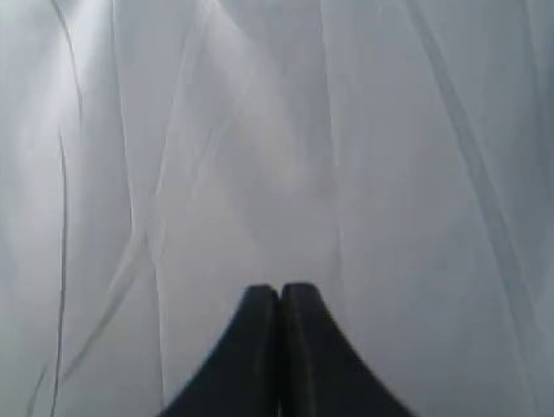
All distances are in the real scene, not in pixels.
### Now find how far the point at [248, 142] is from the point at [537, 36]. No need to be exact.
They're about 40 cm apart.

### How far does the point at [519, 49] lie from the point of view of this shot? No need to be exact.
80 cm or so.

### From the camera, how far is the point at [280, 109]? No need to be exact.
Around 86 cm.

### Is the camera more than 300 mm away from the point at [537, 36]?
Yes

